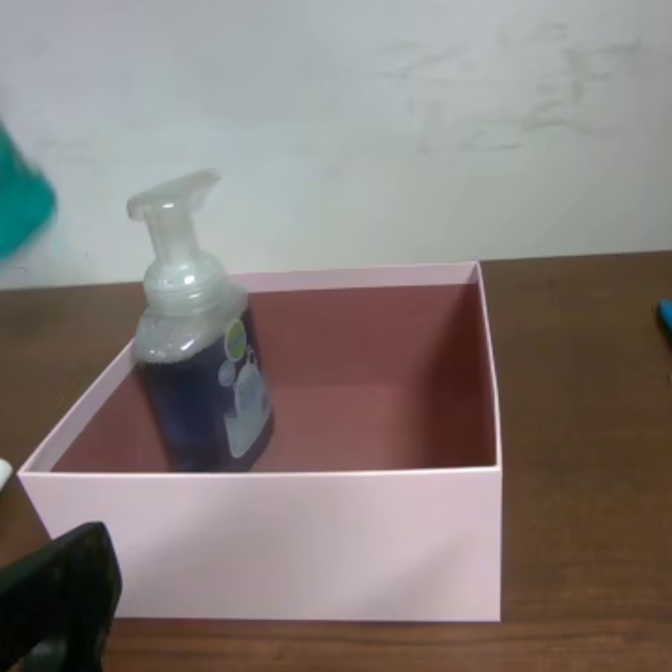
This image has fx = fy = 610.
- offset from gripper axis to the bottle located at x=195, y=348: left 11 centimetres, down 7 centimetres
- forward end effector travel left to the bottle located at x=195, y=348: 21 centimetres
